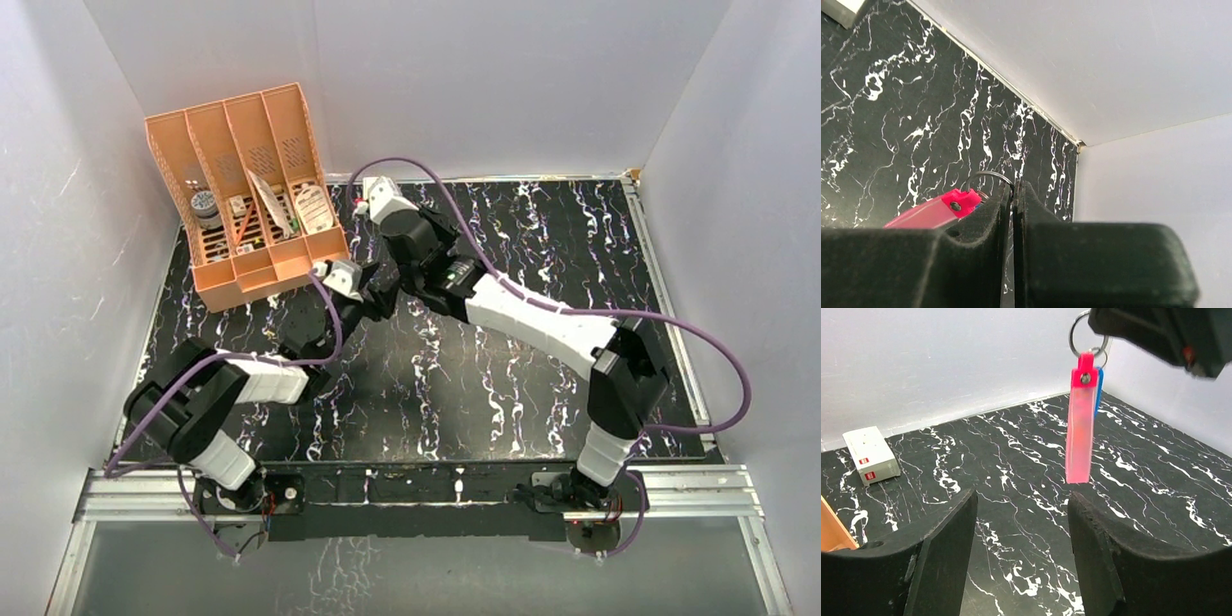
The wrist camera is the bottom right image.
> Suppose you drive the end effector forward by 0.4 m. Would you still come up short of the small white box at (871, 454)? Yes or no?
No
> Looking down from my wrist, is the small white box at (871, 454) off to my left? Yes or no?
Yes
